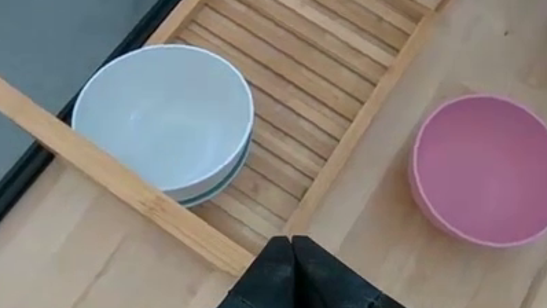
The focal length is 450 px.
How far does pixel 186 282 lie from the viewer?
0.44 m

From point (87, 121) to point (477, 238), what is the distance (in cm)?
38.5

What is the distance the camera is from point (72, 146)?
0.30 metres

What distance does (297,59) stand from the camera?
51.8cm

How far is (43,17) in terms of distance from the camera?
145.0 cm

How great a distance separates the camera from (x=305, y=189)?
1.546 ft

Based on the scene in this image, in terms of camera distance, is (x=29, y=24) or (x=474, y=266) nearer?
(x=474, y=266)

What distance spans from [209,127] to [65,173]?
175 mm

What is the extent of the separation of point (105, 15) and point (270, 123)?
119.8cm

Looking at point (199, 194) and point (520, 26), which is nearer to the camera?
point (199, 194)

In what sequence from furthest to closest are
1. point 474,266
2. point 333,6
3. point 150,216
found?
point 333,6 > point 474,266 > point 150,216

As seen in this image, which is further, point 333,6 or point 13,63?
point 13,63

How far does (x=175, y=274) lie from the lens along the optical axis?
0.44 meters

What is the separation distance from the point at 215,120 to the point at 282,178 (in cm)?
10.3

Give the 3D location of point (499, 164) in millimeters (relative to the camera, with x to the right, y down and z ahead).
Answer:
(240, 11, 481)

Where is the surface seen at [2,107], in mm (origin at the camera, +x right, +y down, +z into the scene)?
(-192, -33, 306)

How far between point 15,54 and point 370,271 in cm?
140.3

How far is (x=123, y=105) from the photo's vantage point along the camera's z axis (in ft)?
1.33

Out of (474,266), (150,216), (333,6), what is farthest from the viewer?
(333,6)

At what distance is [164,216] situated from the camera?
0.957 ft

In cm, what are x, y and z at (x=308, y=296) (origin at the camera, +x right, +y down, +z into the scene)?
(0.6, 2.6, 8.0)

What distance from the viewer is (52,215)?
0.45 metres

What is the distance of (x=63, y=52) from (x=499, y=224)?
138.1 cm
